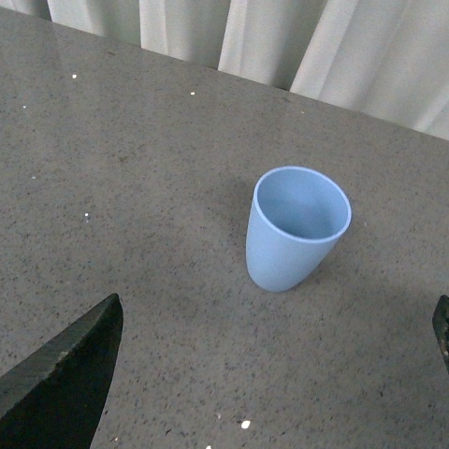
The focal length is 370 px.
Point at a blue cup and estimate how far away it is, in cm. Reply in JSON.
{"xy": [299, 217], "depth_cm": 35.0}
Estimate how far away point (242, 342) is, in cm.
32.1
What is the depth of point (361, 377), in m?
0.318
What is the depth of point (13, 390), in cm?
6.4
